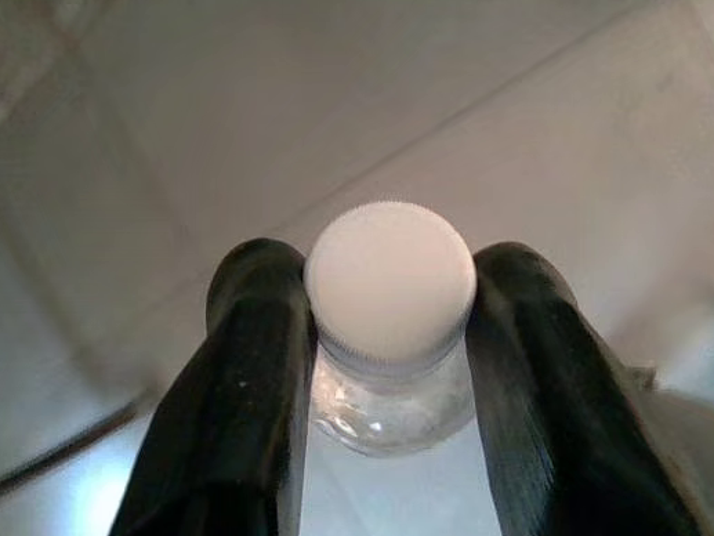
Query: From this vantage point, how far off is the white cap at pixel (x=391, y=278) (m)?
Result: about 0.088 meters
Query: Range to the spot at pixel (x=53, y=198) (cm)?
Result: about 75.4 centimeters
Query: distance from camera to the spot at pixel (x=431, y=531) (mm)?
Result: about 632 millimeters
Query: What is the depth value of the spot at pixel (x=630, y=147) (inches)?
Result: about 21.0 inches
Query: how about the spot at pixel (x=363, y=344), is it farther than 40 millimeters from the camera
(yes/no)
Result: yes
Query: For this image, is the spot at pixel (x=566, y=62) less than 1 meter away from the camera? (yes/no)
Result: yes
